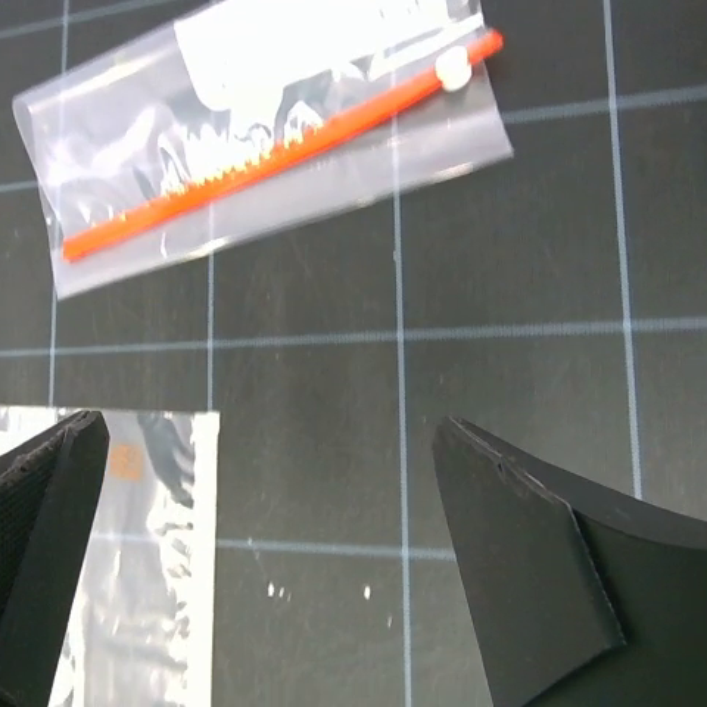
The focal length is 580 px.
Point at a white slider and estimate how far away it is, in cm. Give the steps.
Pixel: (452, 67)
Edges: (447, 51), (460, 88)
Span in pixels = √((460 - 447)² + (88 - 51)²) = 39 px
Actual span ≈ 2.0 cm
Depth = focal length · actual span / span in pixels = 580 · 2.0 / 39 = 29.7 cm
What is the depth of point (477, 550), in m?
0.118
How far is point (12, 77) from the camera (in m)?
0.377
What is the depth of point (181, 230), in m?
0.332
